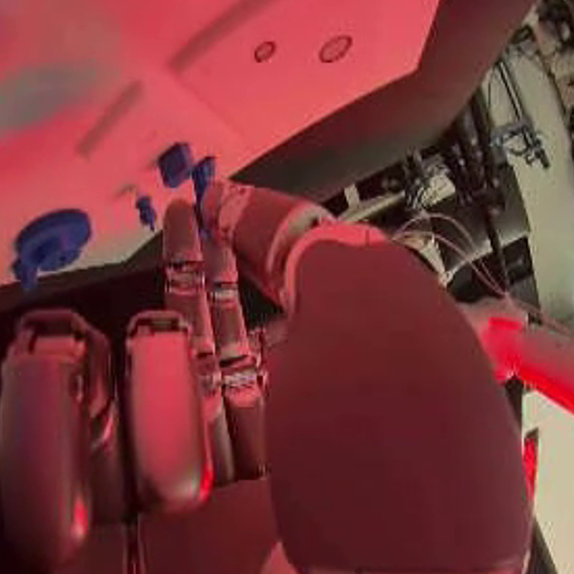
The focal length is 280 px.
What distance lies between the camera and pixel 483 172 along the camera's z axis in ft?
1.757

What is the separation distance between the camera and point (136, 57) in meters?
0.098

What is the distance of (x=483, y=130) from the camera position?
0.530 m

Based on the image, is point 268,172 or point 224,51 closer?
point 224,51

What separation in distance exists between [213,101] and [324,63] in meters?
0.075

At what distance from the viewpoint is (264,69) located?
0.146 metres

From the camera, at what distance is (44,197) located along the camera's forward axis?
0.439 ft

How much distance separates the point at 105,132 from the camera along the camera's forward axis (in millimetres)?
124

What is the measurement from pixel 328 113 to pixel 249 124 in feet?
0.296

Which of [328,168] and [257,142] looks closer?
[257,142]

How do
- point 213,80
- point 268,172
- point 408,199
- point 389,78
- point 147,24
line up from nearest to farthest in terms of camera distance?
point 147,24, point 213,80, point 389,78, point 268,172, point 408,199

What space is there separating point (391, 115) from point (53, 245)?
37.3cm

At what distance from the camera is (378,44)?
0.552ft

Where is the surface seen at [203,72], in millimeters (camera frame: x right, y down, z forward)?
(-42, -89, 126)

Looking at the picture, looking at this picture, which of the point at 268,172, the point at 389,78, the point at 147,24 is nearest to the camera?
the point at 147,24

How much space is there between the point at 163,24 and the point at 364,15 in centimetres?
11.1

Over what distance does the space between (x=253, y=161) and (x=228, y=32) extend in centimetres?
17.2

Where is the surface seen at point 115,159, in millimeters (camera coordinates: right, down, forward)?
(-105, -65, 150)

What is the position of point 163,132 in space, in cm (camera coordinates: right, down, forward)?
(-7.4, -7.7, 15.4)

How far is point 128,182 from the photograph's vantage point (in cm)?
18.1

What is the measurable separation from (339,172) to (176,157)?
1.231 ft

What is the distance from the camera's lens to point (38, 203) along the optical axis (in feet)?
0.438

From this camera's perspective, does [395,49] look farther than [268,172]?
No
